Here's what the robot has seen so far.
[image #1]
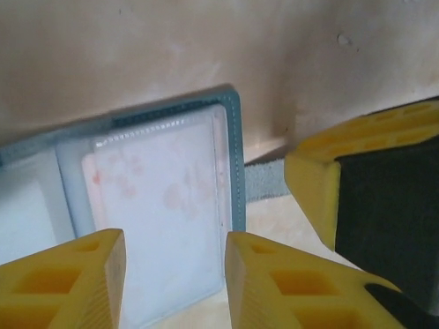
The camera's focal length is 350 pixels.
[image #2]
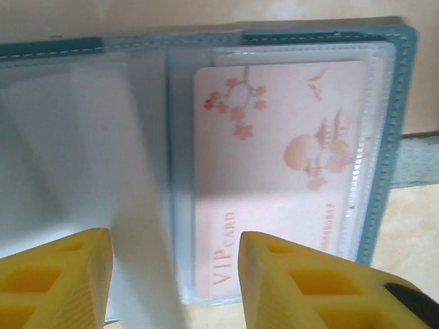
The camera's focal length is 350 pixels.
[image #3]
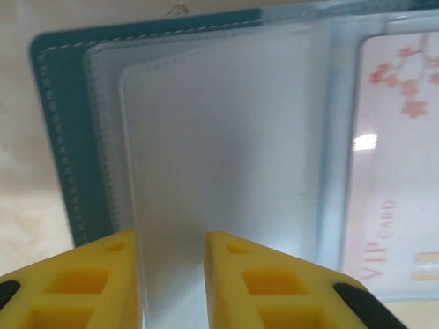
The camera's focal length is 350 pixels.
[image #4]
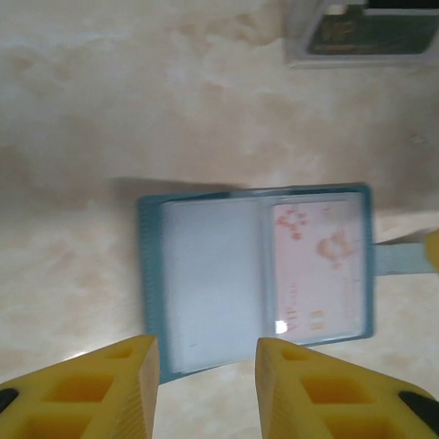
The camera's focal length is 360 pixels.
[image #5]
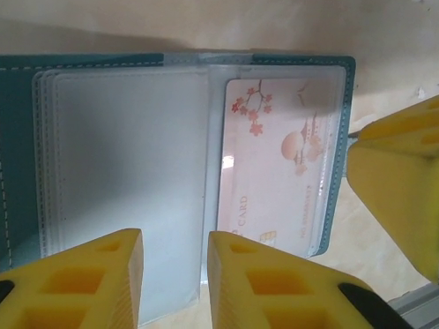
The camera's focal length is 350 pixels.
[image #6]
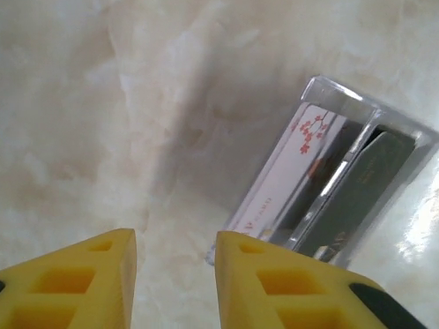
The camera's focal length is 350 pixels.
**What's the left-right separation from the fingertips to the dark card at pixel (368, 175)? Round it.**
Right 9 cm

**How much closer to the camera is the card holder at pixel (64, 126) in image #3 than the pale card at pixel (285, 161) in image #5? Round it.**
5 cm

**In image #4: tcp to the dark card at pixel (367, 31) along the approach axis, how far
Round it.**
17 cm

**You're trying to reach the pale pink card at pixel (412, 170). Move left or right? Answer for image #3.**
Right

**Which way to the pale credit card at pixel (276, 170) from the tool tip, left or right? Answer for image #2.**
Right

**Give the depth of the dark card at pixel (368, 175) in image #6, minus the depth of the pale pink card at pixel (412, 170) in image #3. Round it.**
6 cm

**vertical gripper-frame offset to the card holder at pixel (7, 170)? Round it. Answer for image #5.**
Up 1 cm

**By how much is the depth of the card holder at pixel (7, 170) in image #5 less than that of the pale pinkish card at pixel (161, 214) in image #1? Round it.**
4 cm

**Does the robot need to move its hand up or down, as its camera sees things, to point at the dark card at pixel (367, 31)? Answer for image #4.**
Up

